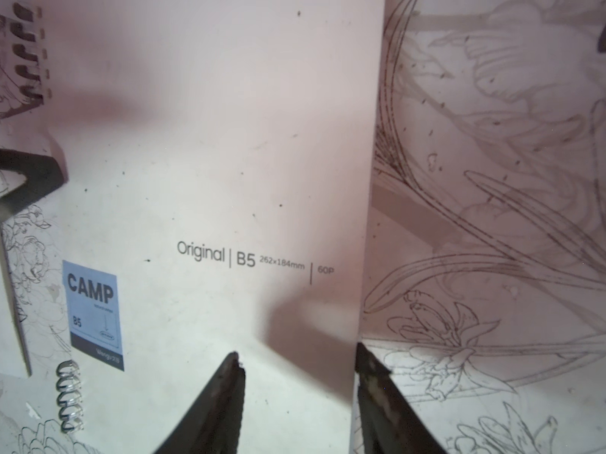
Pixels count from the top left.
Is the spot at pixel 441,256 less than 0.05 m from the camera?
No
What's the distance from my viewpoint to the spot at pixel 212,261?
The depth is 0.111 m.
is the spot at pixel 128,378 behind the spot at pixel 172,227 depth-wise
Yes
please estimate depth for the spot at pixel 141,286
About 0.130 m.
